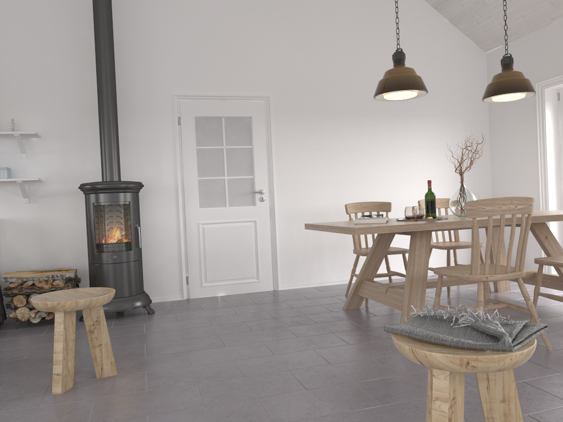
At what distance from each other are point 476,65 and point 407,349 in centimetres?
531

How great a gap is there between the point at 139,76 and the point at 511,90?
3.38 m

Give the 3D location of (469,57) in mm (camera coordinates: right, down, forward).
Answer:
(2256, -1840, 5859)

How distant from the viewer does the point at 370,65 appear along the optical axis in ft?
18.0

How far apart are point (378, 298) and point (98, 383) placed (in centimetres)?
207

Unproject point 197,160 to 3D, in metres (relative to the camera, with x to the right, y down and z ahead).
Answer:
(-0.86, -0.52, 4.99)

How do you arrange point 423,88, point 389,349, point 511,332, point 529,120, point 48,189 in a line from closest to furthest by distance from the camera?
point 511,332, point 389,349, point 423,88, point 48,189, point 529,120

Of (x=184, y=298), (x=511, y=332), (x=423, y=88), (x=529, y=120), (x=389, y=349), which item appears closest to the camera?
(x=511, y=332)

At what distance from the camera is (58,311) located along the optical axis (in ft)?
8.22

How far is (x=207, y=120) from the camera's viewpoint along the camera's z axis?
16.5 ft

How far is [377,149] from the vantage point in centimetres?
553

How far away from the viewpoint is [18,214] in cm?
451

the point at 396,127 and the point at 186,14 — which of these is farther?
the point at 396,127

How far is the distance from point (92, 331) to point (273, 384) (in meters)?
1.05

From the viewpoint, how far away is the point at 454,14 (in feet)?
18.5

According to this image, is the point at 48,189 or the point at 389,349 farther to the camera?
the point at 48,189

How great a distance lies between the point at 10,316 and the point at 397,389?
319 cm

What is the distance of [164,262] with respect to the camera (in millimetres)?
4879

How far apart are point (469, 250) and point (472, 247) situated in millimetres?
3278

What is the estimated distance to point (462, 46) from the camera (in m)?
5.83

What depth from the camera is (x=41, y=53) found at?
4.56 m

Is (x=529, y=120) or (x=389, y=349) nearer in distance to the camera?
(x=389, y=349)

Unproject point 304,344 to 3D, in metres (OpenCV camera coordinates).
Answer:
(0.15, 0.87, 3.18)
